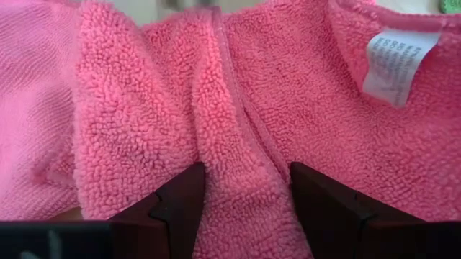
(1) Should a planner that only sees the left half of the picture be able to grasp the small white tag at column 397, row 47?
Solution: no
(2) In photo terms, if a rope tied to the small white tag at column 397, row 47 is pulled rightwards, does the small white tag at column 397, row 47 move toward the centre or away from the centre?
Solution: away from the centre
